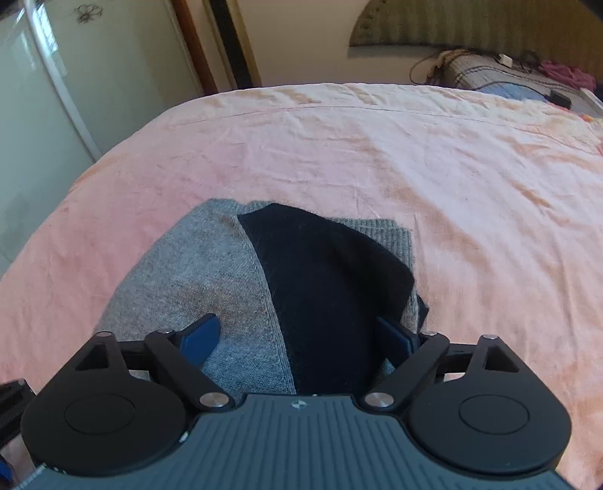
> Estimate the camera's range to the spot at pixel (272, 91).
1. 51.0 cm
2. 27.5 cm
1. 51.0 cm
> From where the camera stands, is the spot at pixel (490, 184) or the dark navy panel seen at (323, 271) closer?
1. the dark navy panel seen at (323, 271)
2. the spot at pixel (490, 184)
1. the dark navy panel seen at (323, 271)
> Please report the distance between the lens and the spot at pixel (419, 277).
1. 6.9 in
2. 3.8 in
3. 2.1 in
1. 6.9 in
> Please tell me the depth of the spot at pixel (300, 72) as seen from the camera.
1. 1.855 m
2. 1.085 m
2. 1.085 m
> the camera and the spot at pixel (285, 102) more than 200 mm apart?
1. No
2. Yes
2. Yes
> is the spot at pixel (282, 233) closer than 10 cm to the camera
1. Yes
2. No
2. No
